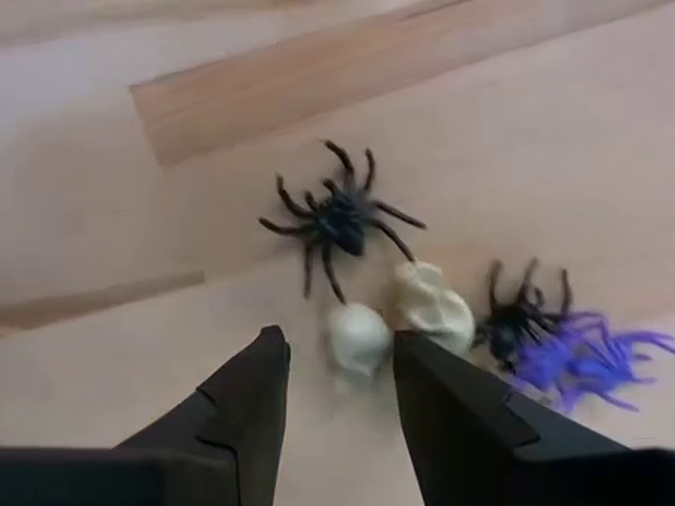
### How much farther forward along the tool axis is the purple spider @ (589,358) than the fingertips? Use cm. Return JSON.
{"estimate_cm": 1.8}

### I need to center on the purple spider @ (589,358). Shift left or right? Return JSON.
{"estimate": "right"}

### In the left-right direction, how far is the black spider @ (336,223) from the fingers? Use cm. Return JSON. Use signs: + is left.
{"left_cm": 0.3}

